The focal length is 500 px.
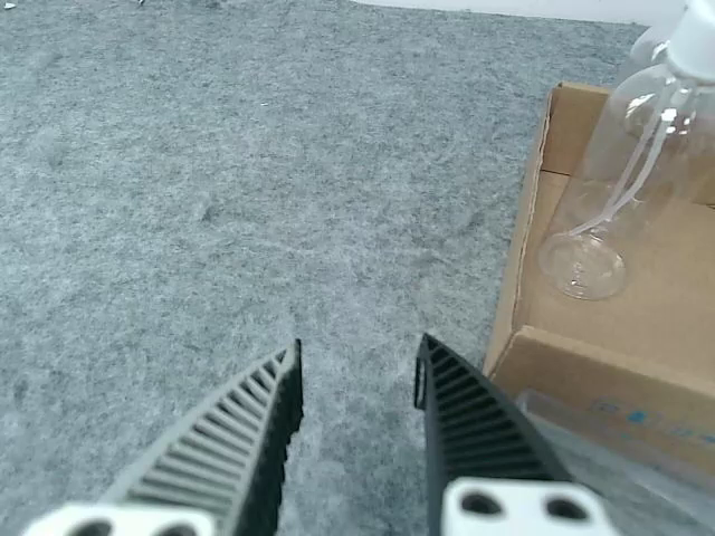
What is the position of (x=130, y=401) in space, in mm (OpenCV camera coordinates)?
(-101, 57, 225)

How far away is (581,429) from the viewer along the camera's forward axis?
0.672 ft

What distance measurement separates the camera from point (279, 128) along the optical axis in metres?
0.33

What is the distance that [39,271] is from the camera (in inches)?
10.38

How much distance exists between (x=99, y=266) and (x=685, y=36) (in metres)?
0.29

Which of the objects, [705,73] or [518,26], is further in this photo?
[518,26]

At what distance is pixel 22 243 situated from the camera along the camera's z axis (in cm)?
27.5

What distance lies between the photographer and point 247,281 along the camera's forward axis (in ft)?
0.85

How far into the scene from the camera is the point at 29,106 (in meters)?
0.35

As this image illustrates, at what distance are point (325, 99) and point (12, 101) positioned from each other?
217 millimetres

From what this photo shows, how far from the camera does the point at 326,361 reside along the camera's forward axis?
0.23 meters

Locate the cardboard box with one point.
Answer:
(580, 373)

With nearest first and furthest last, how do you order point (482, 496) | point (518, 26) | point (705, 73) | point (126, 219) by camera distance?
1. point (482, 496)
2. point (705, 73)
3. point (126, 219)
4. point (518, 26)

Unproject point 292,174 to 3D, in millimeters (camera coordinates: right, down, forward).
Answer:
(-40, -60, 306)

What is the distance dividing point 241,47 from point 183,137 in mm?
111

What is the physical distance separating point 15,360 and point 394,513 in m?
0.18

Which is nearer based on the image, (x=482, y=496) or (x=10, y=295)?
(x=482, y=496)

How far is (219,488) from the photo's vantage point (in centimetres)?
8.0
